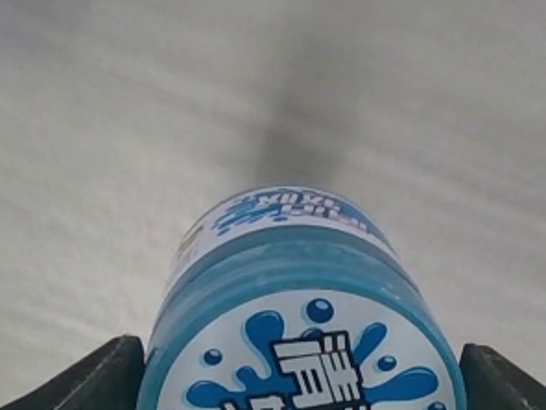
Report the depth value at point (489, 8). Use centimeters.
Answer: about 28.0 cm
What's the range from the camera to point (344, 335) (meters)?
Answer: about 0.131 m
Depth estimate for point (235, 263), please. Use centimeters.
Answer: about 14.1 cm
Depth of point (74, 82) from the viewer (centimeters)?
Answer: about 28.4 cm
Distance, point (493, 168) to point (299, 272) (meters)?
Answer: about 0.181 m
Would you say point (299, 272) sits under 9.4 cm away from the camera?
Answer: no
